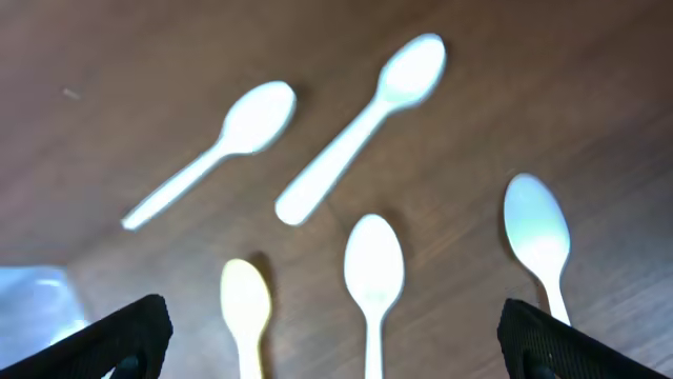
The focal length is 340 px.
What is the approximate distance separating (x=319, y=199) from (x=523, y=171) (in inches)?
5.40

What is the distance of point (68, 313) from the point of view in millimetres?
267

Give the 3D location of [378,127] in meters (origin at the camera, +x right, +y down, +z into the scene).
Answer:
(0.032, -0.043, 0.245)

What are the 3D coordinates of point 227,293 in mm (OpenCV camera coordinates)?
(-74, 73, 238)

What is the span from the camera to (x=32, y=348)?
27.0cm

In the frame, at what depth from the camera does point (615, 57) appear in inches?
8.73

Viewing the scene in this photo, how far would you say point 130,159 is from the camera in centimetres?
27.8

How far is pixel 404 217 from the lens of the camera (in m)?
0.232

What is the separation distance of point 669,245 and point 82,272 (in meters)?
0.410

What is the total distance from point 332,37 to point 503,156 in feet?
0.497

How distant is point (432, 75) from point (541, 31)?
0.263 feet

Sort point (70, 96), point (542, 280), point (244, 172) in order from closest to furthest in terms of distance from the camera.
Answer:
point (542, 280), point (244, 172), point (70, 96)

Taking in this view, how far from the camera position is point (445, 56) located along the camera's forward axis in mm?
243

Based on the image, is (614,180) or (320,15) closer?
(614,180)

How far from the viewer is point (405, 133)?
24.2 cm

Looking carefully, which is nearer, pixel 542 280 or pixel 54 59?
pixel 542 280

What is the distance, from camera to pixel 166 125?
0.276 meters

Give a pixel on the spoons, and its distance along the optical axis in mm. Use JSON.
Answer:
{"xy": [374, 262], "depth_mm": 226}
